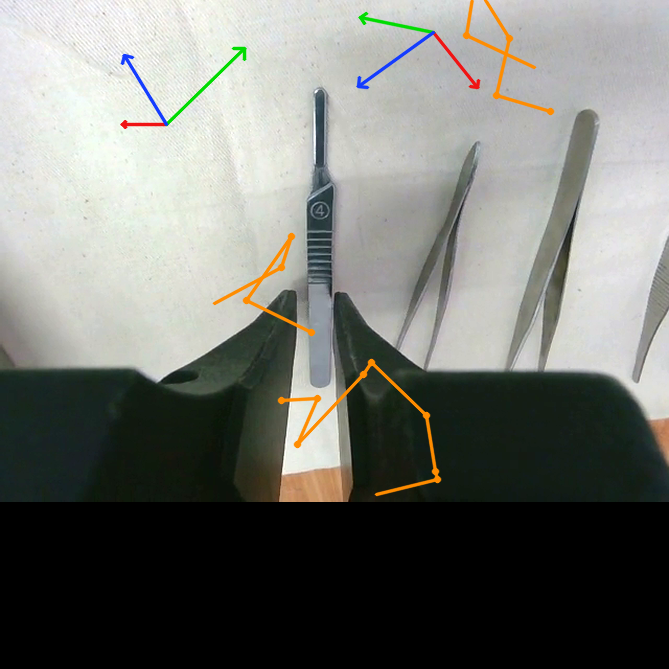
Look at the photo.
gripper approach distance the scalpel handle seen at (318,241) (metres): 0.01
